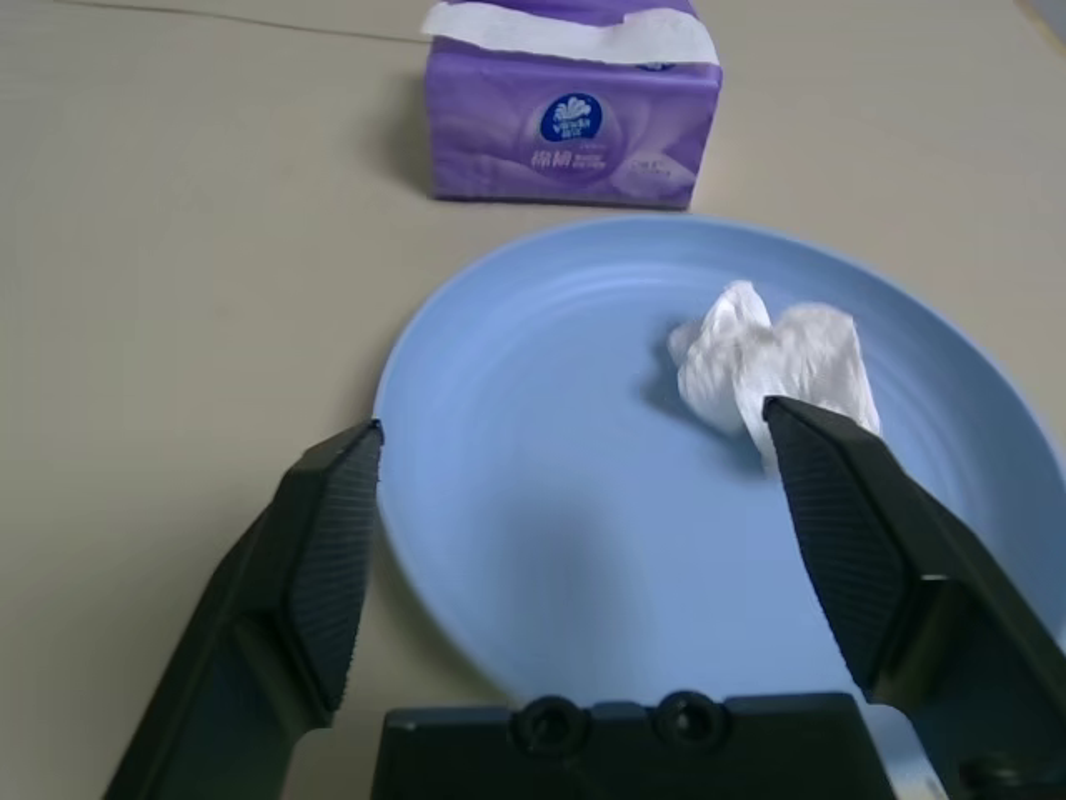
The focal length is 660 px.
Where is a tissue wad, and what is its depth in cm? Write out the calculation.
Pixel: (523, 125)
Opposite edges: (428, 116), (705, 143)
Size in pixels = sqrt((705 - 428)^2 + (143 - 116)^2) = 278 px
Physical size ≈ 11.9 cm
Depth = focal length * physical size / size in pixels = 660 * 11.9 / 278 = 28.3 cm
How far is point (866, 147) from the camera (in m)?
0.35
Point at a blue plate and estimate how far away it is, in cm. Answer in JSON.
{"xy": [597, 545], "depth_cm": 19.5}
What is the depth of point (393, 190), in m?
0.30
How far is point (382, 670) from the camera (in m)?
0.17
